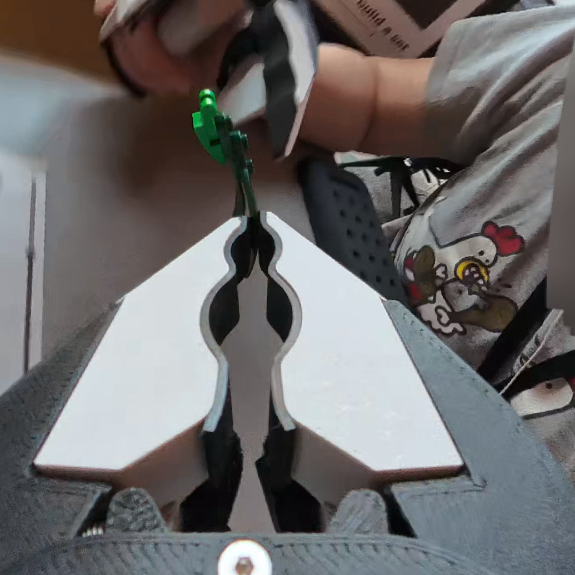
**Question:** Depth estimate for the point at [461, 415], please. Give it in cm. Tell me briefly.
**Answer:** Somewhere near 7.5 centimetres.

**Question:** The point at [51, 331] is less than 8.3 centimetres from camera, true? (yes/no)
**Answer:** No.

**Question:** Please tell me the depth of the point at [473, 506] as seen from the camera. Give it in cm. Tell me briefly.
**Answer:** Its depth is about 6.4 centimetres.

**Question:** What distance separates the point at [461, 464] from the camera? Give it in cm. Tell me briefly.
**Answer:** About 6.8 centimetres from the camera.

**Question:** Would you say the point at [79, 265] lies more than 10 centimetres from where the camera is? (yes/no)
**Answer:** Yes.

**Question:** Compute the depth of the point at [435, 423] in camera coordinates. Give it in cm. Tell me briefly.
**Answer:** Around 7.4 centimetres.

